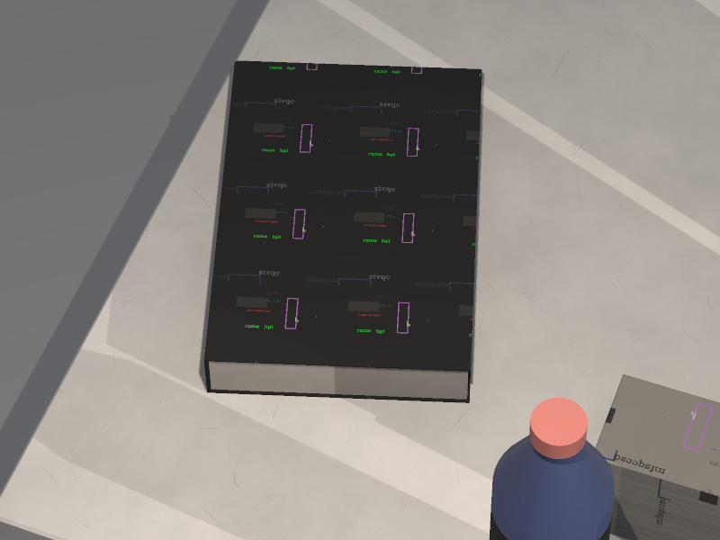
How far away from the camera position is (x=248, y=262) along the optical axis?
5.867ft

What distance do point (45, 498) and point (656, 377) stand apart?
14.93 inches

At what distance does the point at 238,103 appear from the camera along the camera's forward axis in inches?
73.29

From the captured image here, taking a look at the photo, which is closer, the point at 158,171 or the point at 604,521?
the point at 604,521

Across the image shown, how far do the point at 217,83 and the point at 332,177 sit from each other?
1099mm

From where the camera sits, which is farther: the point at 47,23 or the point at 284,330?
the point at 47,23

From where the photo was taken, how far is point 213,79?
291.3 cm

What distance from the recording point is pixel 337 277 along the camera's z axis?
1781mm

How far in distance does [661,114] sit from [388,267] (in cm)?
23.6

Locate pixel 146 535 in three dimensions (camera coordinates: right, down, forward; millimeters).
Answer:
(-127, 157, 1716)

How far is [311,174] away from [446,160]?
0.09 m

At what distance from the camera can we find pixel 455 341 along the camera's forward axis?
68.98 inches

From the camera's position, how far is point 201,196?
1.86 meters

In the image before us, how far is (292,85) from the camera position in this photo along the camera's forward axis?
1870 millimetres

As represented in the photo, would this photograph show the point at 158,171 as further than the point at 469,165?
Yes

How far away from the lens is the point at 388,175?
1827 millimetres

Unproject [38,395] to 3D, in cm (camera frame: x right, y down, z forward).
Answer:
(-29.9, 11.7, 269.3)
